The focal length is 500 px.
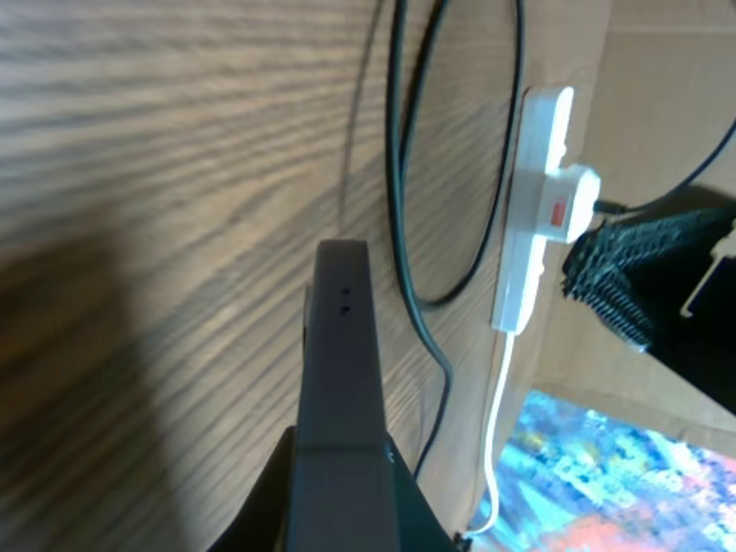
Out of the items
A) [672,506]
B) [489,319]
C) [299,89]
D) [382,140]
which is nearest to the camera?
[299,89]

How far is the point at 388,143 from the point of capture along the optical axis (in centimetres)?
19.1

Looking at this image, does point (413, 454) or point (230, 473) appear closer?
point (230, 473)

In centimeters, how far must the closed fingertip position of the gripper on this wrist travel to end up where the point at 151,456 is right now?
5.9

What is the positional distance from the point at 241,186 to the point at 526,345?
0.660 m

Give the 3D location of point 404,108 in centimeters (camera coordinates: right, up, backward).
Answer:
(1.4, 6.8, -20.1)

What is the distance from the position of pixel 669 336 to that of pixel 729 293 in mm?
28

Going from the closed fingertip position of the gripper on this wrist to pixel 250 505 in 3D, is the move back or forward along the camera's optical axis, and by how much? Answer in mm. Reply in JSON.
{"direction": "back", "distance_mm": 31}

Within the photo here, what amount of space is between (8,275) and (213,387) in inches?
2.64

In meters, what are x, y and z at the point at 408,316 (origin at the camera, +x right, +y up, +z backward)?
(0.021, -0.021, -0.263)

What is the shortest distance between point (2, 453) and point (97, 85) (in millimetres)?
71

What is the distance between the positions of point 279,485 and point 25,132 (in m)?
0.071

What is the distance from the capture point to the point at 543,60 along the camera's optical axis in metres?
0.391

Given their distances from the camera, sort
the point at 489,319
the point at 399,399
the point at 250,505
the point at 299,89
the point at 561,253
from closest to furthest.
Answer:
the point at 250,505
the point at 299,89
the point at 399,399
the point at 489,319
the point at 561,253

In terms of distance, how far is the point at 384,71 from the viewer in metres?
0.181

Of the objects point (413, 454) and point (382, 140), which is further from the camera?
point (413, 454)

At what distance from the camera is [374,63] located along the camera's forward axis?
0.570 ft

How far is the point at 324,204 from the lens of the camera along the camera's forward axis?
0.167m

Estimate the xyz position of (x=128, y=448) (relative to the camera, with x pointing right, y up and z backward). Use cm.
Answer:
(-5.8, -4.1, -11.7)

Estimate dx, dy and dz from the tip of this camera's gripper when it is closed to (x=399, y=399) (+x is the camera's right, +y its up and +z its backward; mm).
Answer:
(23, -36, -188)

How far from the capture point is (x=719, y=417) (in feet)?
2.641

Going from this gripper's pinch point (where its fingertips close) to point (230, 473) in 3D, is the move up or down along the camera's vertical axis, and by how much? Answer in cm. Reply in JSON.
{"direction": "down", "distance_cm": 2.9}

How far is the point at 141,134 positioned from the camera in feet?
0.329

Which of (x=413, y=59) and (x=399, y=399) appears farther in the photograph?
(x=399, y=399)

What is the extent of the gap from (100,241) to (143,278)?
0.014 meters

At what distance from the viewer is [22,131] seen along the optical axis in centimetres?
8.0

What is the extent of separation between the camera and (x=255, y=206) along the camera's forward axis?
13.7cm
